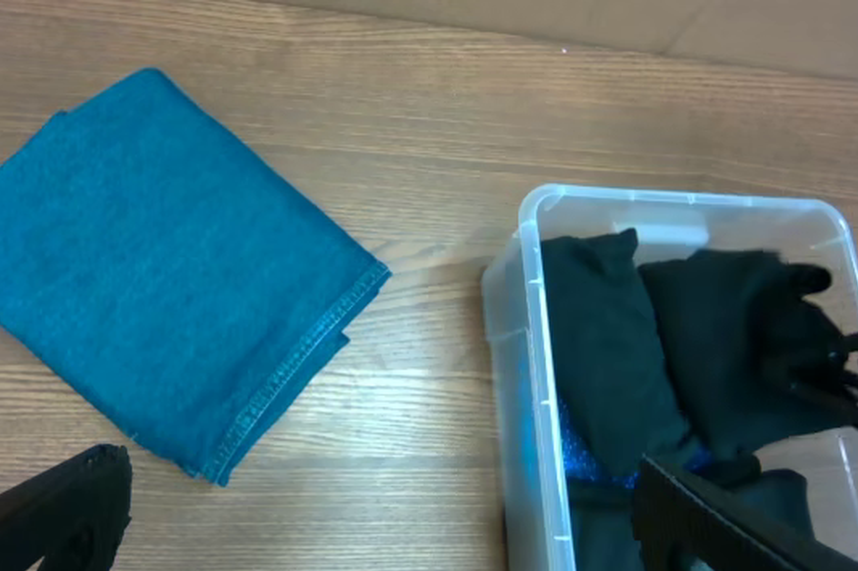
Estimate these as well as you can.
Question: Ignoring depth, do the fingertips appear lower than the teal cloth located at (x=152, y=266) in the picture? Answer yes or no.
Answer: yes

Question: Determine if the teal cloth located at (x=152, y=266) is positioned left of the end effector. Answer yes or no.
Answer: yes

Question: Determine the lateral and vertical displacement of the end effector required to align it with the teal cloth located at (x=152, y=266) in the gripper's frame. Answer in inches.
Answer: left: 6.8 inches, down: 3.3 inches

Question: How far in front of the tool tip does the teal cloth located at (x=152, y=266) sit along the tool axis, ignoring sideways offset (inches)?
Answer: 11.4 inches

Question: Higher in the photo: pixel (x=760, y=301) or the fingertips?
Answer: pixel (x=760, y=301)

